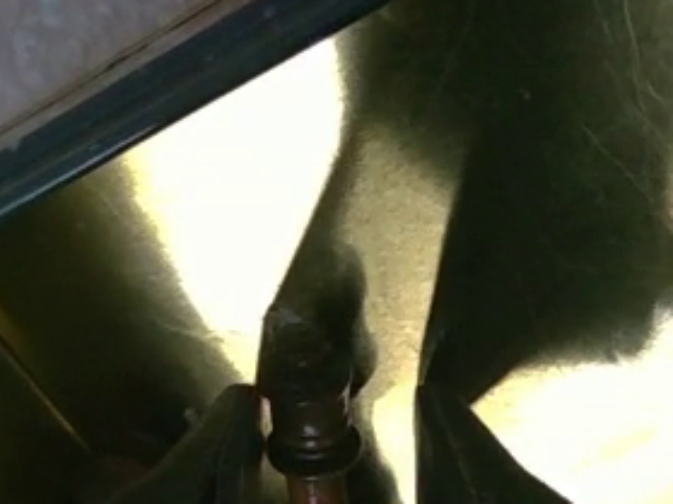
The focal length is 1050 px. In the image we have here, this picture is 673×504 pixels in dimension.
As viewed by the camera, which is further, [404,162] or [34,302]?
[34,302]

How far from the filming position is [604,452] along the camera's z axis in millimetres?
150

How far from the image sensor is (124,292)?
0.507 ft

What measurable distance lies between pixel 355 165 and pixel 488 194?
1.7 cm

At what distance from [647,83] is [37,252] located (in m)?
0.088

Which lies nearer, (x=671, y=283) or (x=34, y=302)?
(x=671, y=283)

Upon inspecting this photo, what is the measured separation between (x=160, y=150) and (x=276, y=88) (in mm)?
19

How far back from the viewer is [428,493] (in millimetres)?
121

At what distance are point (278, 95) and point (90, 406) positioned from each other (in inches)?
2.45

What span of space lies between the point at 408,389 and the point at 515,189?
0.036 meters

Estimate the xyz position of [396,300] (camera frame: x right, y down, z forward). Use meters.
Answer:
(0.008, 0.007, 0.145)

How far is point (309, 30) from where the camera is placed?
0.244 feet

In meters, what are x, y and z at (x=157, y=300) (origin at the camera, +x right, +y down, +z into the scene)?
(-0.026, 0.007, 0.154)

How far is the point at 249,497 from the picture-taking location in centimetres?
11.9

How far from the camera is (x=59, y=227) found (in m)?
0.151

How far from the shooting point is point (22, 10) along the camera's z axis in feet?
0.456

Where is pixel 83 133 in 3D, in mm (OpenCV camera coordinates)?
(-21, -10, 87)

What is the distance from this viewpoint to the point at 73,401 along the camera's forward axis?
0.164m

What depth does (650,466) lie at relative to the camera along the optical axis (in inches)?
5.88
